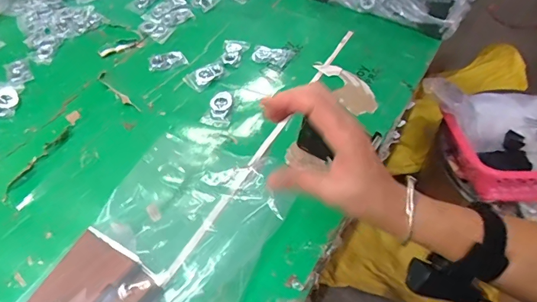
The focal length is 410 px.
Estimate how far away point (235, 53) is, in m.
0.736
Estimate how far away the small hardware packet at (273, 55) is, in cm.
73.4
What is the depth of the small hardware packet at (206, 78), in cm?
70.4
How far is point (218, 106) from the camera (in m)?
0.649
